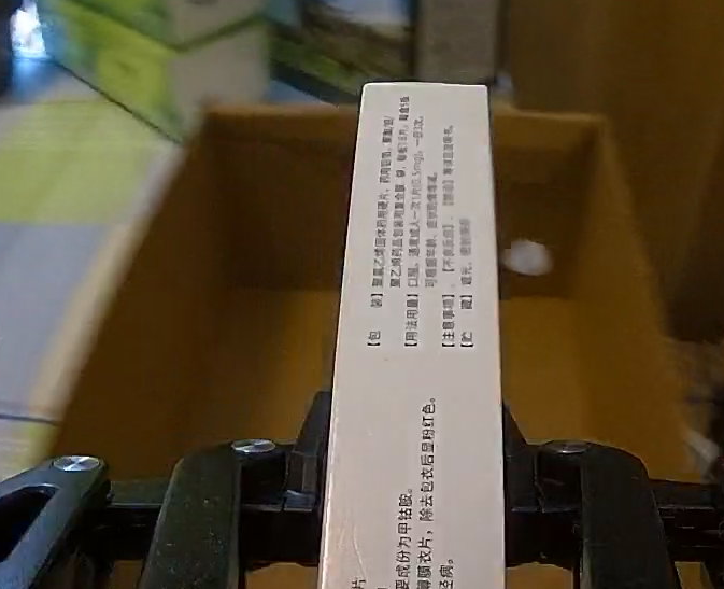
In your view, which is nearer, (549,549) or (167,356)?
(549,549)

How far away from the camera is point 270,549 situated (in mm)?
98

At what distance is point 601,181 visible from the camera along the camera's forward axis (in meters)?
0.392

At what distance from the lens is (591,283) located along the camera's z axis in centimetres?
41.8

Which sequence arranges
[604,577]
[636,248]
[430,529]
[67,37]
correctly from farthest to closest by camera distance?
[67,37], [636,248], [430,529], [604,577]

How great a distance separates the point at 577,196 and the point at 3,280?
0.374 meters

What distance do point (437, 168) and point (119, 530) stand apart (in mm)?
74

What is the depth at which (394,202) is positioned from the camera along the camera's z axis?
0.125m

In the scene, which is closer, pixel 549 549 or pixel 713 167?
pixel 549 549

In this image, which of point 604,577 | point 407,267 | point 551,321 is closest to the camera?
point 604,577

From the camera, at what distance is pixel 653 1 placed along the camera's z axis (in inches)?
28.25

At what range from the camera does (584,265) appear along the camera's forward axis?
0.437m

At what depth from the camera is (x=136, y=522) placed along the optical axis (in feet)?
0.296

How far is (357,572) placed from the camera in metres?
0.092

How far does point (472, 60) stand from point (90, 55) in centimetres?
33.4

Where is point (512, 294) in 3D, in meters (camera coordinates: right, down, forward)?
(0.091, 0.001, 0.485)

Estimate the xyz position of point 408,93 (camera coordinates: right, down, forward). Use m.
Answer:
(0.008, -0.035, 0.139)

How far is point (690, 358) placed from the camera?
88.3 cm

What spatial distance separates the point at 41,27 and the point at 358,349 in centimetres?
74.8

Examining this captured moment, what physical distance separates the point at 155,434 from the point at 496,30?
45.0 cm

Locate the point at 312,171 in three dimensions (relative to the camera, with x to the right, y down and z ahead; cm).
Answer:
(-2.7, -6.6, 43.6)

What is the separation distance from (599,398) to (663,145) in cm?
53.1
